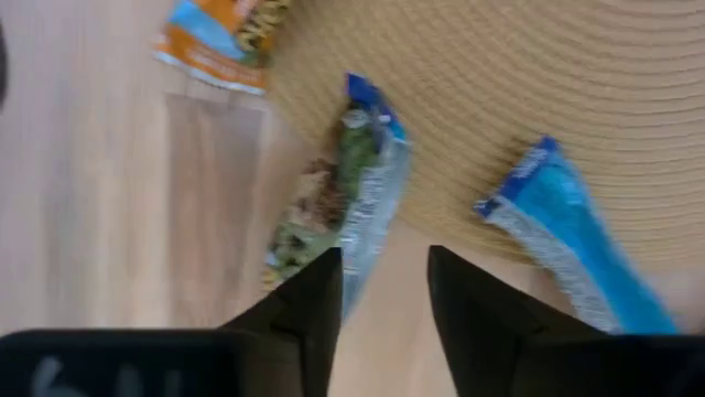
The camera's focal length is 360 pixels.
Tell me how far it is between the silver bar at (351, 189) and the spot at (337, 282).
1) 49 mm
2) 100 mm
1
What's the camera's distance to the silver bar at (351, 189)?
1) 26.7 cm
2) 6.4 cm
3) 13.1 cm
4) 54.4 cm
3
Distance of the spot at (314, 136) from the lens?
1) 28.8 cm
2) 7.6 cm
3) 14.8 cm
3
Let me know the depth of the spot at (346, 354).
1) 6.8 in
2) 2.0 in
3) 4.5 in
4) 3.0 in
1
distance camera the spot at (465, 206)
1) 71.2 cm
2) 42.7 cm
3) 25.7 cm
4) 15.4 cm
4
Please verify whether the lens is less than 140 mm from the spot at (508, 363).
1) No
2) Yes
2
